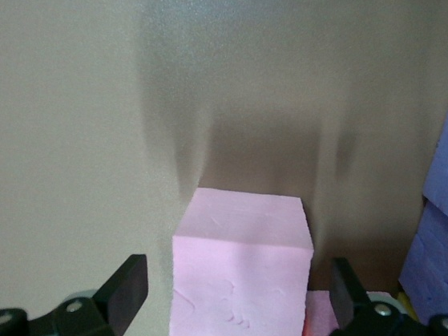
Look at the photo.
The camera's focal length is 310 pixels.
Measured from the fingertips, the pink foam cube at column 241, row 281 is 3 centimetres away.
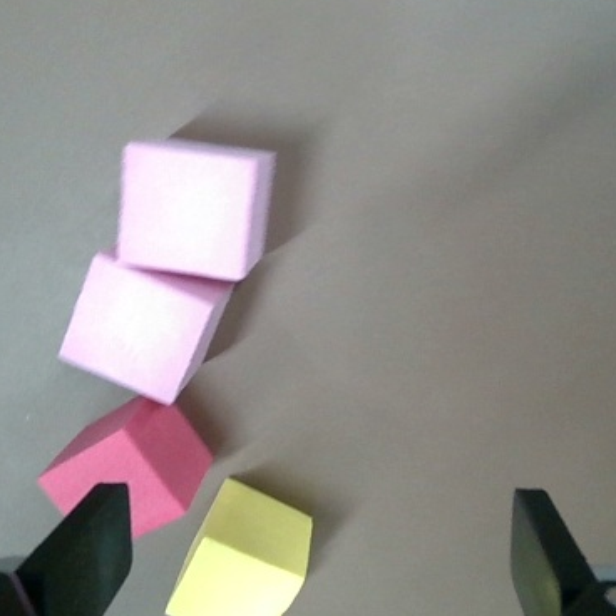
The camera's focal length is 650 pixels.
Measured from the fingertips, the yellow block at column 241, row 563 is 23 centimetres away.
